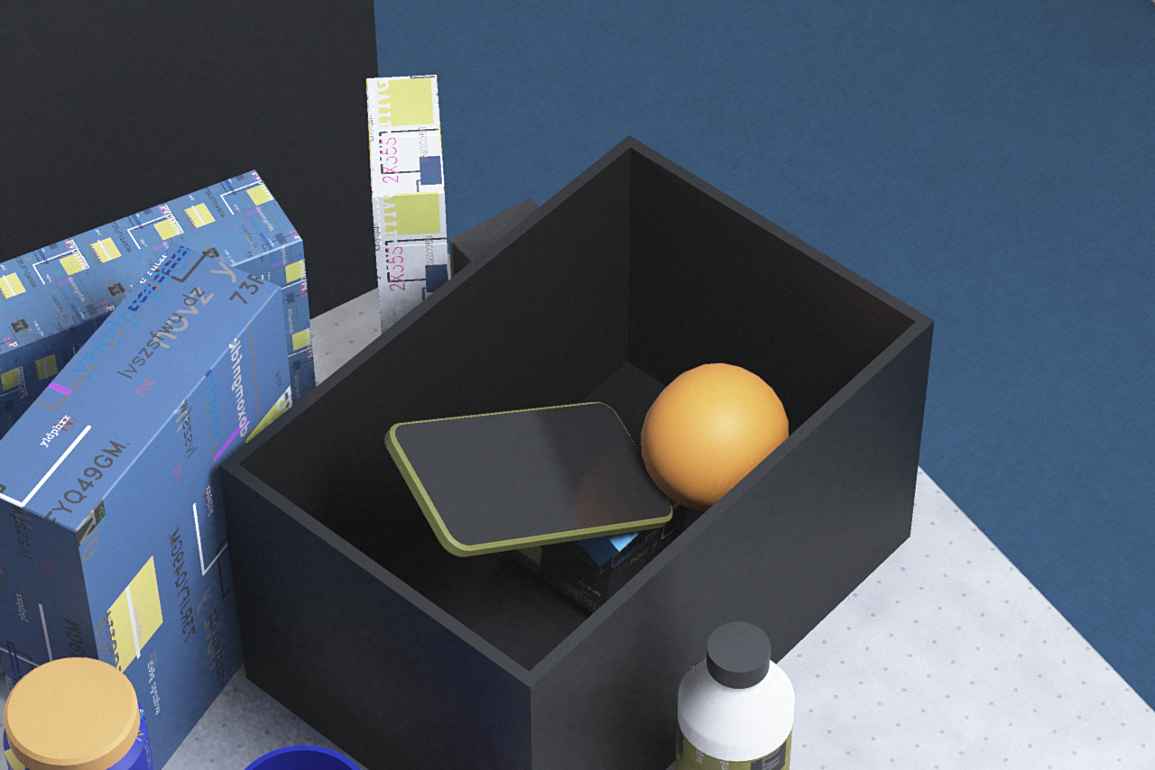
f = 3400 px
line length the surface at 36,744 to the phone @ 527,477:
0.9 ft
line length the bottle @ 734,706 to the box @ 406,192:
1.1 ft
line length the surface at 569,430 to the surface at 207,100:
2.0 ft
